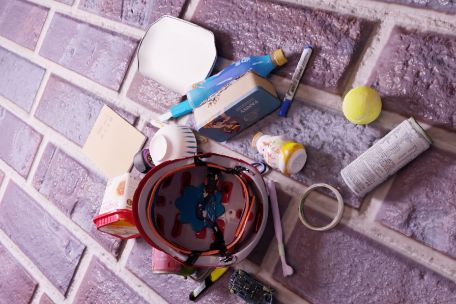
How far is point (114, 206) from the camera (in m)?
1.02
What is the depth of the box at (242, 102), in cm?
94.9
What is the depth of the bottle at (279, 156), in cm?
89.0
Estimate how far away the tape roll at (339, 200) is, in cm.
84.6
